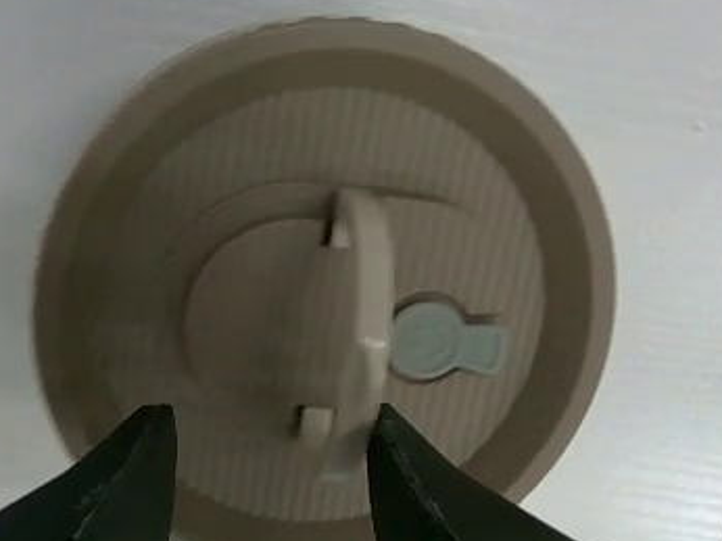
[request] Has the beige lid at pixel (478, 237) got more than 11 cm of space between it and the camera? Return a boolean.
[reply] True
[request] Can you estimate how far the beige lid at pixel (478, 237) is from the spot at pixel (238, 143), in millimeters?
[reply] About 49 mm.
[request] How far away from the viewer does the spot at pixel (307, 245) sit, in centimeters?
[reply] About 15.5 cm.
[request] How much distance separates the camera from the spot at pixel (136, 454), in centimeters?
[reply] About 11.1 cm.
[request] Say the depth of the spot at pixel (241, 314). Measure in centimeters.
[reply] About 15.6 cm.
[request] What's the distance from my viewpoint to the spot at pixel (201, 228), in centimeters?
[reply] About 15.3 cm.
